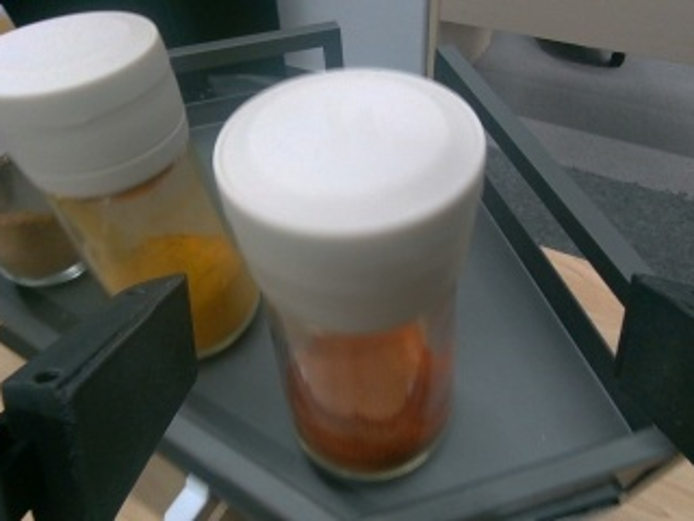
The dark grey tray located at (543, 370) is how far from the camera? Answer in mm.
around 197 millimeters

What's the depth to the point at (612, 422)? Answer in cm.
around 18.0 centimeters

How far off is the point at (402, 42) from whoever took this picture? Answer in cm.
around 144.4 centimeters

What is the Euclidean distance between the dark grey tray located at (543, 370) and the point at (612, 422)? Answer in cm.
around 3.2 centimeters

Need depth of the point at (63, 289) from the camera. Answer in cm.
around 24.6 centimeters

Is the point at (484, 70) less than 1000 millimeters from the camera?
nope

